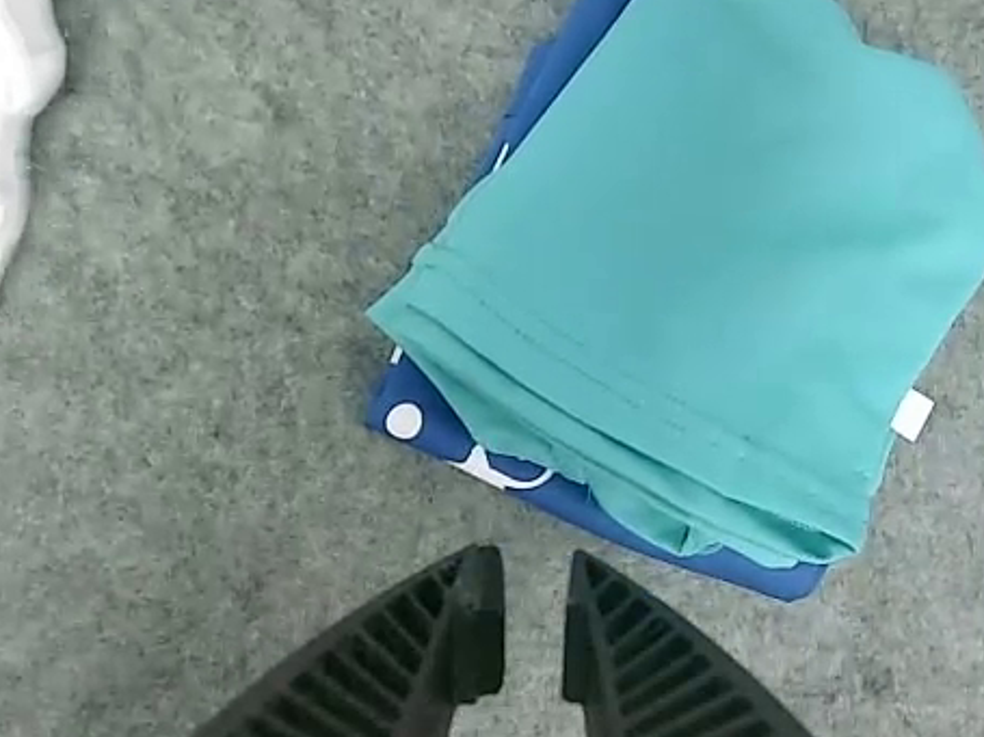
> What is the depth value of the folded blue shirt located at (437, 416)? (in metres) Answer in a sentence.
The distance between the lens and the folded blue shirt located at (437, 416) is 0.274 meters.
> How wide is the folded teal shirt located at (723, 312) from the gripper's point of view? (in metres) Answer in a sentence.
The folded teal shirt located at (723, 312) has a width of 0.142 meters.
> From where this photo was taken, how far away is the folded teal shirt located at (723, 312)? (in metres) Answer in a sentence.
Relative to the camera, the folded teal shirt located at (723, 312) sits at a depth of 0.275 meters.
